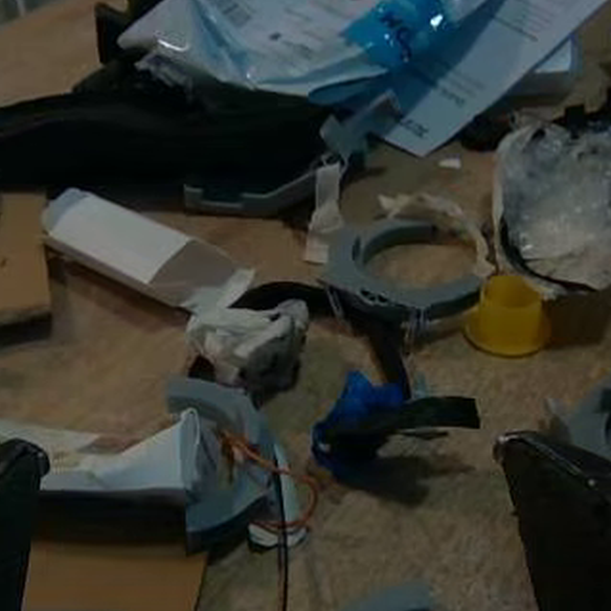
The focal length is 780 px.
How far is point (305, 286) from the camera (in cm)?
31.1
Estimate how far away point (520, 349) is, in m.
0.281
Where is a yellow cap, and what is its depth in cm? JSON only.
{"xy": [504, 326], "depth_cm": 28.1}
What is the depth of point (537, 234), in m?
0.321
